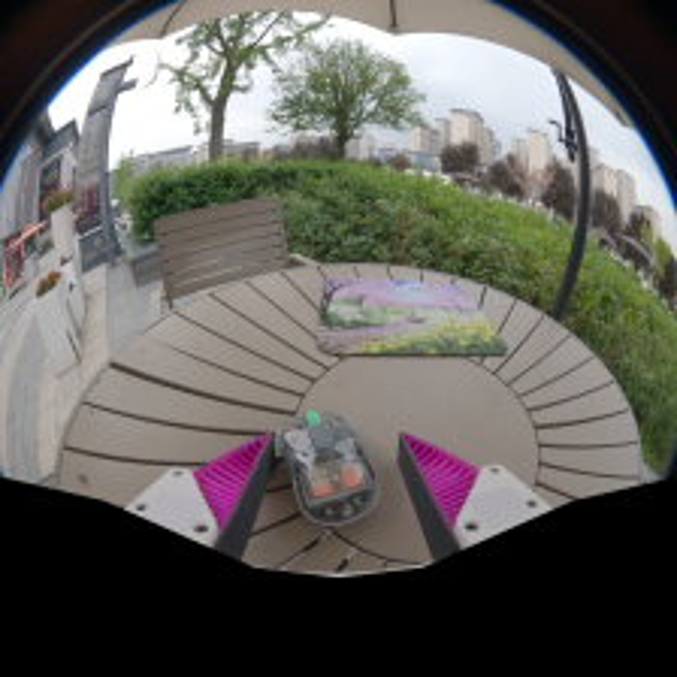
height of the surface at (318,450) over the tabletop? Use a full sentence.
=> Measured up from the tabletop, the surface at (318,450) is at 4.5 centimetres.
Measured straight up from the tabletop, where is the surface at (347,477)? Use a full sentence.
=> The surface at (347,477) is 4.4 centimetres above the tabletop.
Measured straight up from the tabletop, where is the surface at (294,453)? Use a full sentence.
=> The surface at (294,453) is 4.3 centimetres above the tabletop.
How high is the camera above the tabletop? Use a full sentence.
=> The lens's height over the tabletop is 20.3 centimetres.
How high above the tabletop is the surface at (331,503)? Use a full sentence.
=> Relative to the tabletop, the height of the surface at (331,503) is 3.5 centimetres.
